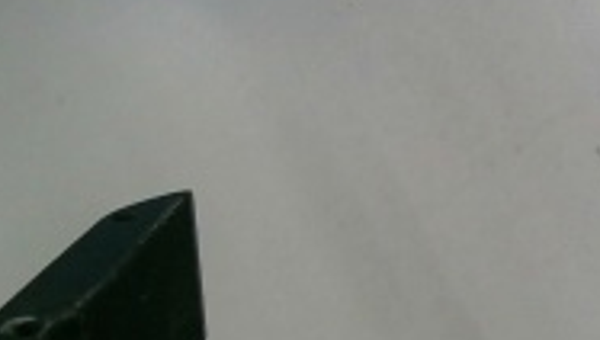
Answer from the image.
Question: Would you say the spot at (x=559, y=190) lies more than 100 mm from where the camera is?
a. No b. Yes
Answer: b

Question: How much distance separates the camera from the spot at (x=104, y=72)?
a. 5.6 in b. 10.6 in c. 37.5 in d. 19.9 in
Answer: b

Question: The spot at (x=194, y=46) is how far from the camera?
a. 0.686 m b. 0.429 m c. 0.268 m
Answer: c

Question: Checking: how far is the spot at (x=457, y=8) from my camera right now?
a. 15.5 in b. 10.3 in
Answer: b

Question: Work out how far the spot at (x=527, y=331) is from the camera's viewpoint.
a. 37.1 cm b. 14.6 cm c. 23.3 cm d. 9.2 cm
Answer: c

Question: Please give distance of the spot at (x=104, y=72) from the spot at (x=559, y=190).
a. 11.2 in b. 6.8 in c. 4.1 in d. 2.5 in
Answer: b

